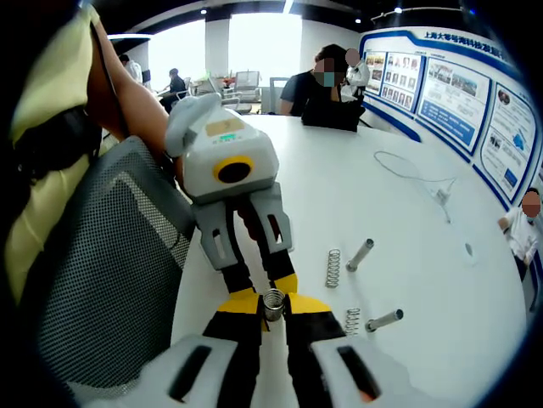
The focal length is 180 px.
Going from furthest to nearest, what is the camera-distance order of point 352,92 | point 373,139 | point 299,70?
point 299,70 > point 352,92 > point 373,139

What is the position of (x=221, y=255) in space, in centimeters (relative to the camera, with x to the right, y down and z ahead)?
(-4.5, 3.8, 14.2)

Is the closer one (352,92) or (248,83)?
(352,92)

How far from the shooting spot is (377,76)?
8.213 feet

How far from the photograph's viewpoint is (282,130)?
1.812ft

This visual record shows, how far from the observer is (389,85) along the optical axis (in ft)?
7.417

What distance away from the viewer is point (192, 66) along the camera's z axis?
9.957 feet

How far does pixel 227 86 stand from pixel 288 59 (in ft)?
5.265

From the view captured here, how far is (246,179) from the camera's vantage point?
133mm

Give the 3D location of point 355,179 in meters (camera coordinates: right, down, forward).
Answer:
(0.181, -0.067, 0.367)

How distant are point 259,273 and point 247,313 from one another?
0.134 m

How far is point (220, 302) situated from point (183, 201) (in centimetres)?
15.9

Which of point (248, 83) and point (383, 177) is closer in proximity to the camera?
point (383, 177)

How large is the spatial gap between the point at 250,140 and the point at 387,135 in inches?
33.38

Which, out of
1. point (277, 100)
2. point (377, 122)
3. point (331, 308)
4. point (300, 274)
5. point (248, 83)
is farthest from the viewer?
point (377, 122)

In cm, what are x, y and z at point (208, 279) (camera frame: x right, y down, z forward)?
(-8.2, 8.5, 19.7)

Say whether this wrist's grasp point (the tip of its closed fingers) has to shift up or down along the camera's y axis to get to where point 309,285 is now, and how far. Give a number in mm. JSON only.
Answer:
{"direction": "down", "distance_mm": 29}

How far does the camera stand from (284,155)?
41.9 centimetres

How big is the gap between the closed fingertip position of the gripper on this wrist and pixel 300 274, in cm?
9.0

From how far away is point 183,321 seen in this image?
15.3cm

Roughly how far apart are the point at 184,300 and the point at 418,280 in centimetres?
33.2

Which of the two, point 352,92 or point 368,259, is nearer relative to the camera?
point 368,259

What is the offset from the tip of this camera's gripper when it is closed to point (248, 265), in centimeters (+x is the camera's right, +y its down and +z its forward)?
(-3.8, 0.9, 9.0)

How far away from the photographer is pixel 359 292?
0.624ft

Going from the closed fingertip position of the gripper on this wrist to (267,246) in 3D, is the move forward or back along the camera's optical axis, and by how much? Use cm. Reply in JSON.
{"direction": "forward", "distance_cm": 2.2}

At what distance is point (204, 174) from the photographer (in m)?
0.110

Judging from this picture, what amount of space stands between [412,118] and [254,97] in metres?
2.721
